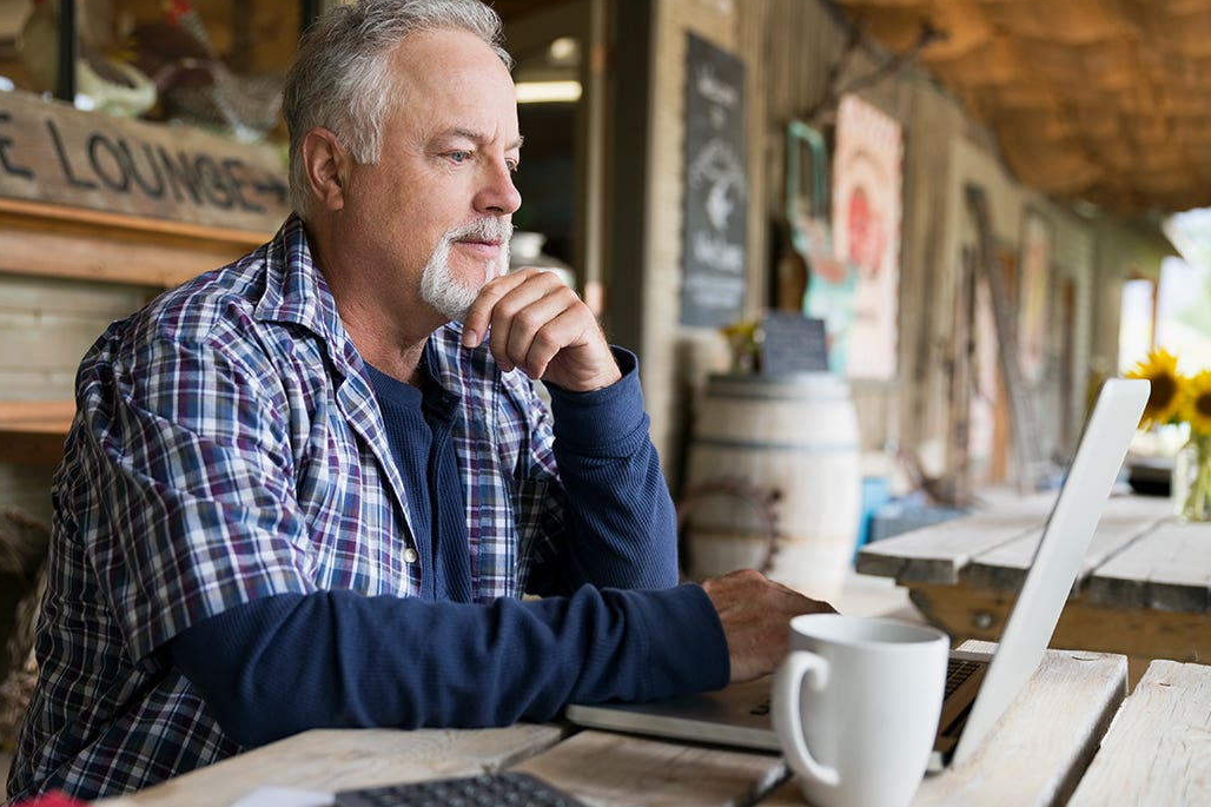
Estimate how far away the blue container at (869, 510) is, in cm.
570.7
